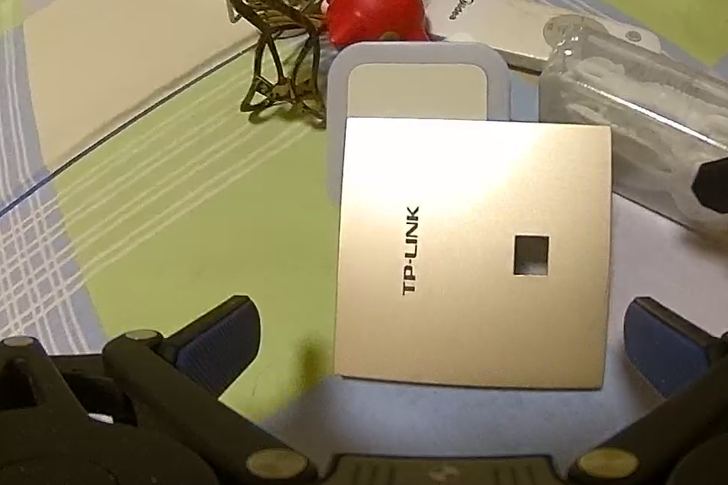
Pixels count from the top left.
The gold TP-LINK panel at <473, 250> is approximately 0.088m in width.
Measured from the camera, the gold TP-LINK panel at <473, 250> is 0.180m away.
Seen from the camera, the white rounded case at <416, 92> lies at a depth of 0.196m.
